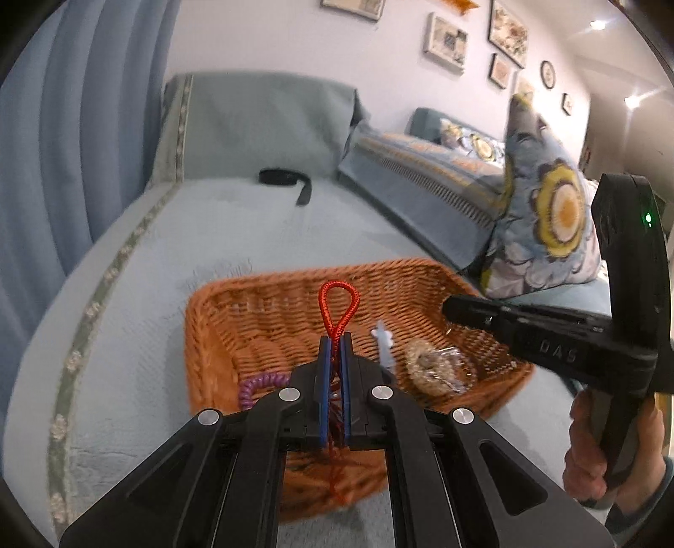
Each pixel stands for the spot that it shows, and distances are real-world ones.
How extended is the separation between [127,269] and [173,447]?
38.3cm

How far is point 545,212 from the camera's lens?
32.3 cm

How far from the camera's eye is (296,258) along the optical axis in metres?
0.404

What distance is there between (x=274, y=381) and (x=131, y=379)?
146 millimetres

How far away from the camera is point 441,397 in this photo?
20.0 centimetres

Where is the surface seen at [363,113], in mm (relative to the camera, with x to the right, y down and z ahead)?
(123, -749, 1001)

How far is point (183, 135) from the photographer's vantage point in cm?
73.2

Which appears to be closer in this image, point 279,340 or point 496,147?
point 279,340

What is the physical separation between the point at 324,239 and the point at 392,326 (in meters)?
0.253

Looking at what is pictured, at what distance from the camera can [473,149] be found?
1.050m

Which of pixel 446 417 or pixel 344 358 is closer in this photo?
pixel 446 417

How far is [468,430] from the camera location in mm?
57

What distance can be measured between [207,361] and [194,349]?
0.012 meters

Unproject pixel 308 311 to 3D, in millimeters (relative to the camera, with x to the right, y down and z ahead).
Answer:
(-28, 32, 256)

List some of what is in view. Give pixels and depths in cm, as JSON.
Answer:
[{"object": "wicker basket", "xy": [219, 321], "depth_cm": 21.1}]

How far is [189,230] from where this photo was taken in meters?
0.440

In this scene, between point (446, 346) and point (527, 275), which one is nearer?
point (446, 346)

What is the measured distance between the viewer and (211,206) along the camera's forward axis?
1.848ft
